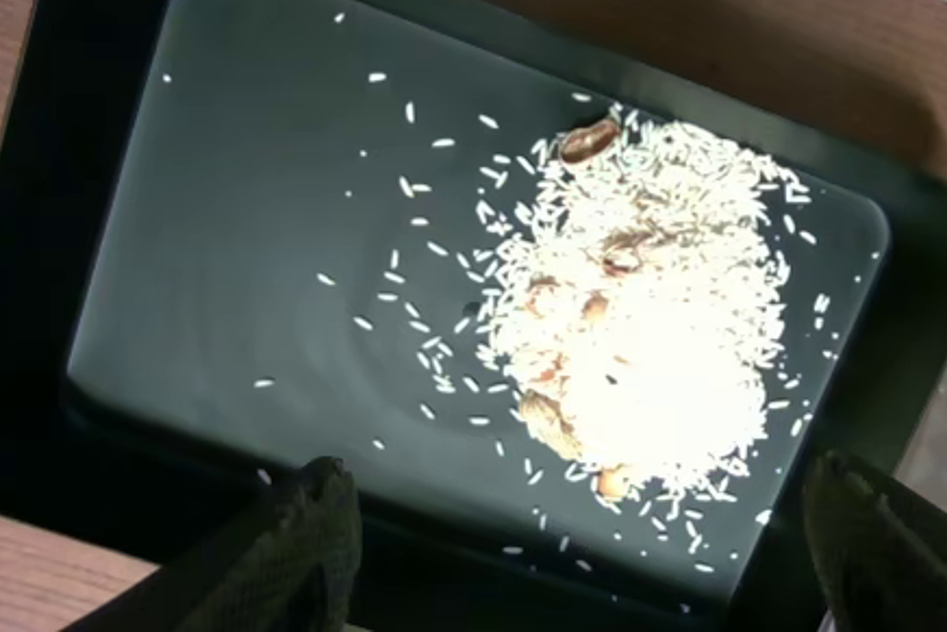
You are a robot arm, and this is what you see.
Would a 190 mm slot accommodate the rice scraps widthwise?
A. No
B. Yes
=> B.
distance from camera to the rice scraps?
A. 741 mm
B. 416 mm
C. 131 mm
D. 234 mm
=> D.
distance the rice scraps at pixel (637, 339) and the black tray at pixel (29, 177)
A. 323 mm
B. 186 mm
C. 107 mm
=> B.
